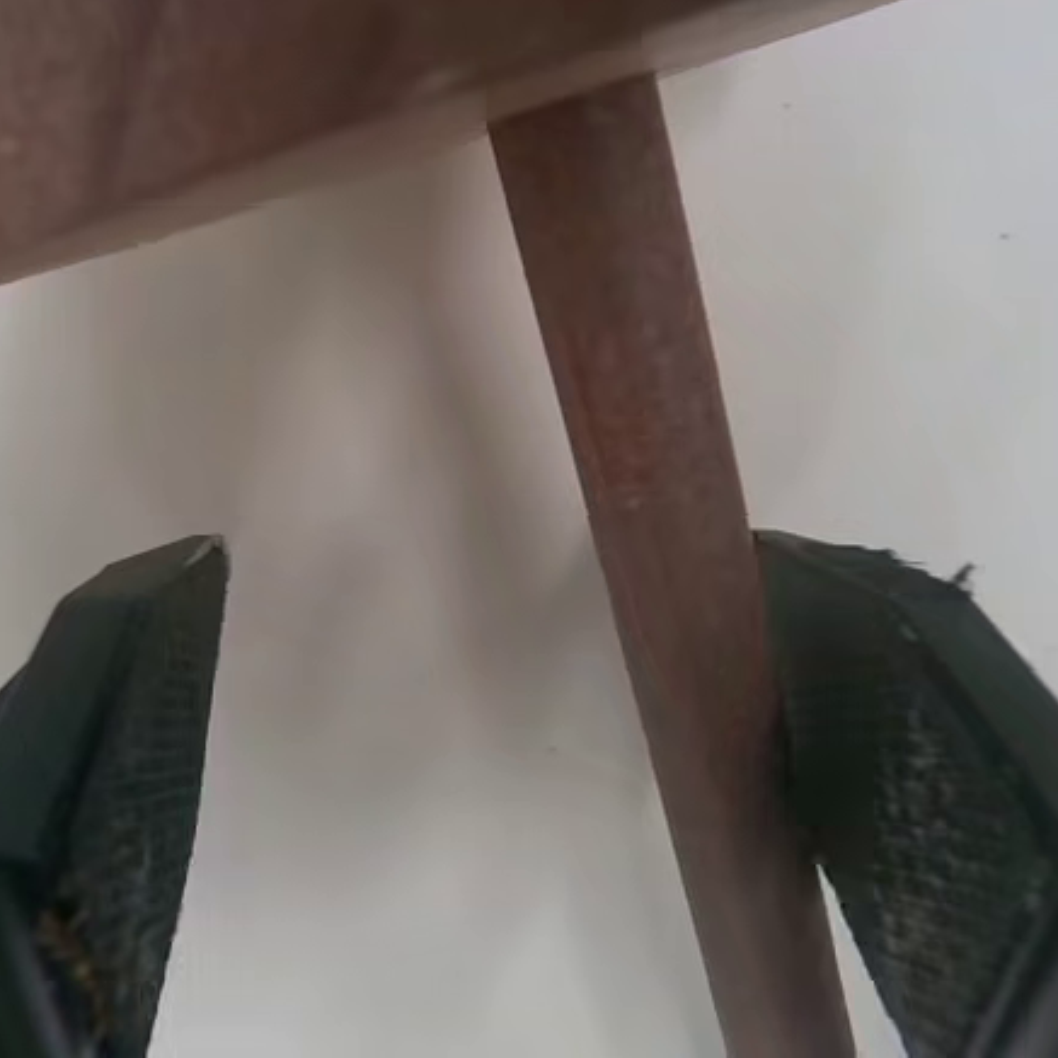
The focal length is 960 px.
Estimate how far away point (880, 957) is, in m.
0.07
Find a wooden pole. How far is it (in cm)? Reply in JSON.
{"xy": [652, 625], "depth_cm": 8.1}
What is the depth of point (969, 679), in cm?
6.6
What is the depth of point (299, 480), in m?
0.12
